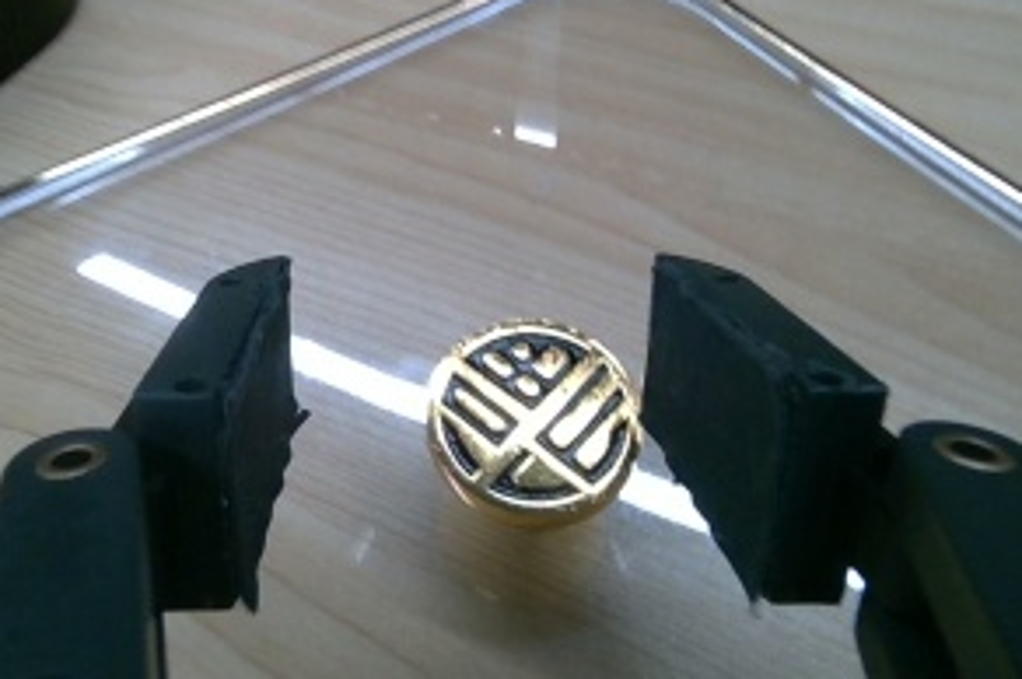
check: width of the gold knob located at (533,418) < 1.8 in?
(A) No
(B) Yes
B
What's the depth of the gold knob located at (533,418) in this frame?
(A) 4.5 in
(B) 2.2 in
A
